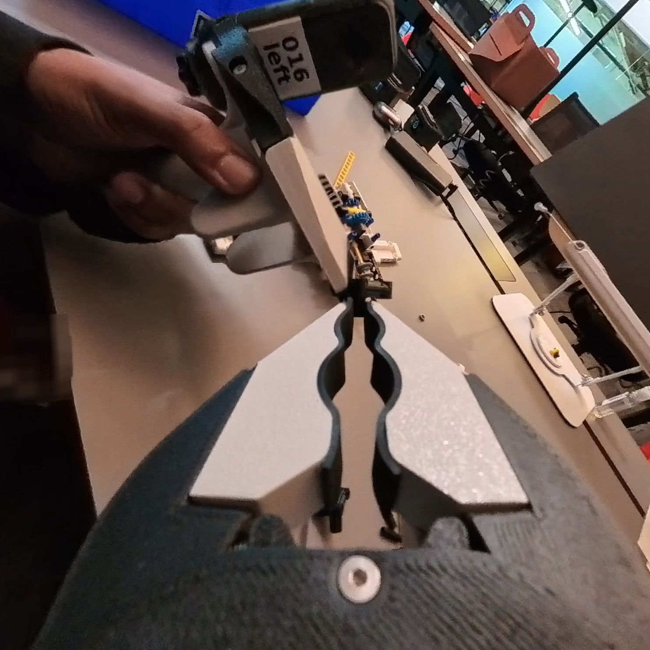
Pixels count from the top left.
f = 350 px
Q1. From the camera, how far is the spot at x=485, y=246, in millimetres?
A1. approx. 650 millimetres

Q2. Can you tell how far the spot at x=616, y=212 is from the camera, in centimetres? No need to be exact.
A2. approx. 42 centimetres

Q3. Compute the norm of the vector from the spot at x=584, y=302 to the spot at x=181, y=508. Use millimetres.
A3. approx. 2352 millimetres

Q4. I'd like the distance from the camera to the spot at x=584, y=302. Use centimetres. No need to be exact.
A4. approx. 186 centimetres

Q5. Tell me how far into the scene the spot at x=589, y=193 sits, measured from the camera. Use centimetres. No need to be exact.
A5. approx. 44 centimetres

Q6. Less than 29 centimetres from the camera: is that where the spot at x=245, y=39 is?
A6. yes

